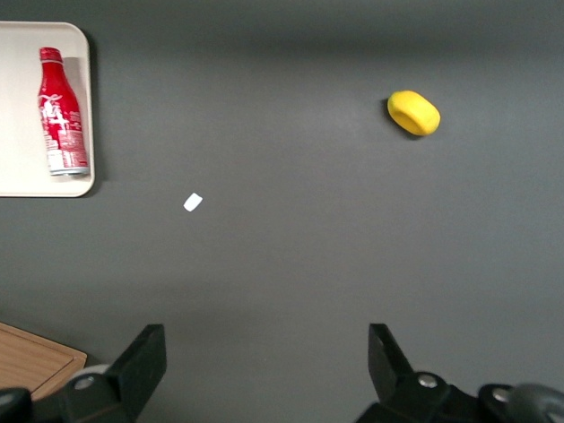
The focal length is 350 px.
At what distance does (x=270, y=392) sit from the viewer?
1.947 ft

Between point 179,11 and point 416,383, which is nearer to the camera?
point 416,383

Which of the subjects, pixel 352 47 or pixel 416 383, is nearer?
pixel 416 383

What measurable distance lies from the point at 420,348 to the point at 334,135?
0.390m

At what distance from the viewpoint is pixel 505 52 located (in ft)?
1.782

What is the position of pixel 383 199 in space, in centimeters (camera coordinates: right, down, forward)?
(16.5, -2.0, 56.1)

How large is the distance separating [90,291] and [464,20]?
74.4 centimetres

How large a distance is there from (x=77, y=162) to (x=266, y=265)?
0.329 metres

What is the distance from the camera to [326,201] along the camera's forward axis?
0.562m

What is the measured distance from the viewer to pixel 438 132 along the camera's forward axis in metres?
0.553

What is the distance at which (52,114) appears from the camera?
0.493m

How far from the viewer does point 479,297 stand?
58.1cm

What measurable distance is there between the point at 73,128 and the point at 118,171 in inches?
3.41

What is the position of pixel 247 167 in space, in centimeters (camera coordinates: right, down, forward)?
(-5.6, -7.1, 55.3)

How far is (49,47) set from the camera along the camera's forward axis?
496 mm

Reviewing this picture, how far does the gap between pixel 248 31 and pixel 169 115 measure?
0.590 feet

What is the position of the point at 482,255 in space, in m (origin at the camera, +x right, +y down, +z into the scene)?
(0.338, 0.075, 0.574)

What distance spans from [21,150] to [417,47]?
641 millimetres

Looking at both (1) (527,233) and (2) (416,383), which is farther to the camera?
(1) (527,233)

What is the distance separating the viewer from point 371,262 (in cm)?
57.2

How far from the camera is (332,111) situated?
54.9 centimetres
